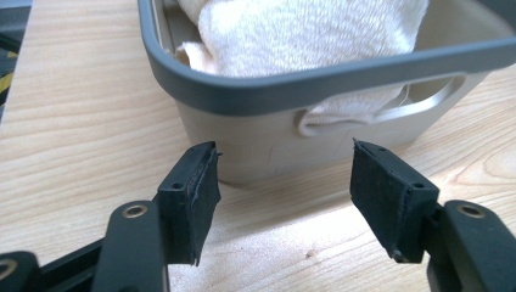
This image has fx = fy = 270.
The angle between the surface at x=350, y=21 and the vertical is 39 deg.
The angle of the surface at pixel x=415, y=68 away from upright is 8 deg.
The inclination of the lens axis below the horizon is 55 deg.
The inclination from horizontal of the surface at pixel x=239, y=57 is 55 deg.
